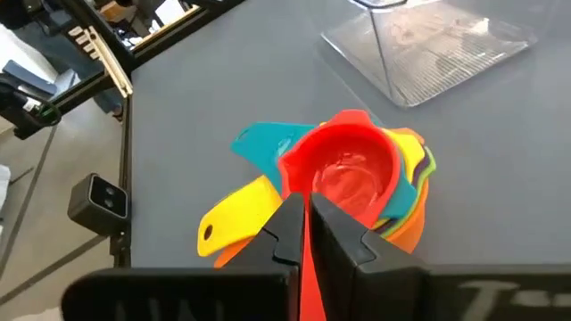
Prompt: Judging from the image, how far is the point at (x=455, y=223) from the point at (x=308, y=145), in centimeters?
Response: 10.6 cm.

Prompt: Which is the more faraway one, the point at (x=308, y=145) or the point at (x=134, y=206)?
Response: The point at (x=134, y=206).

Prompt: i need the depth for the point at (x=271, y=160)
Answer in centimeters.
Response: 18.6 cm.

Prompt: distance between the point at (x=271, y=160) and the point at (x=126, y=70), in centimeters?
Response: 57.8 cm.

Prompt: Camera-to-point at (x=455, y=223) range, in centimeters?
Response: 18.3 cm.

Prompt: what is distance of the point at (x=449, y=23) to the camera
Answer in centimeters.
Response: 29.8 cm.

